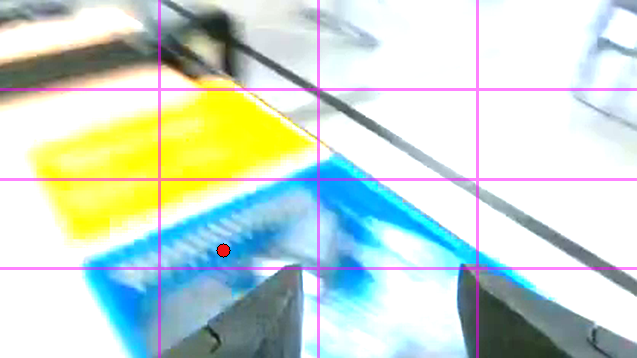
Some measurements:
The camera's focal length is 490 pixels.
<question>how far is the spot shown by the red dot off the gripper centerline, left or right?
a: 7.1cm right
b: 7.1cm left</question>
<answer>b</answer>
